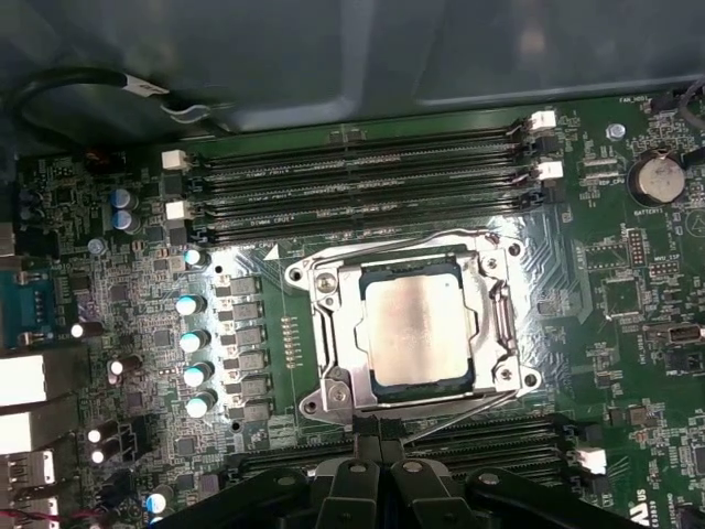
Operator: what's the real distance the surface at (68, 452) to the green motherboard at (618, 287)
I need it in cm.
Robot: 24.4 cm.
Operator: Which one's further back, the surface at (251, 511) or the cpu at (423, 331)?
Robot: The cpu at (423, 331).
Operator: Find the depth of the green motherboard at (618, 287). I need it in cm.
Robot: 19.1 cm.
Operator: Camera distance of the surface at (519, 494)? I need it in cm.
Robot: 9.9 cm.
